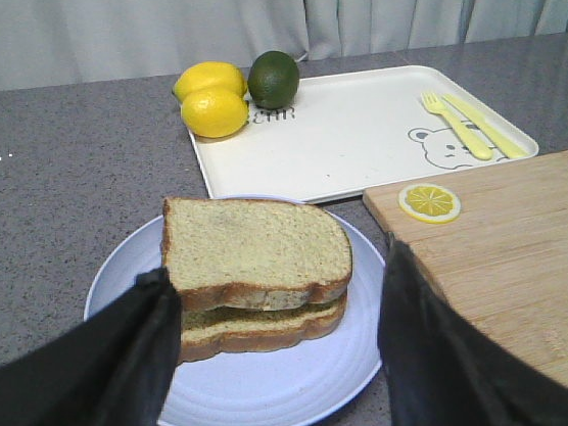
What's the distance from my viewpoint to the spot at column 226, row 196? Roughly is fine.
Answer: About 50 centimeters.
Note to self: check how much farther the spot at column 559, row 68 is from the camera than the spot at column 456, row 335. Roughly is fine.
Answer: About 68 centimeters.
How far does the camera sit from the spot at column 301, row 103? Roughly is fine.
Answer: About 66 centimeters.
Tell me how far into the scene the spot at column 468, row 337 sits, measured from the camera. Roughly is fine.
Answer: About 9 centimeters.
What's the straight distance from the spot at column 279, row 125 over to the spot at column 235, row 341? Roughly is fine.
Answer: About 33 centimeters.
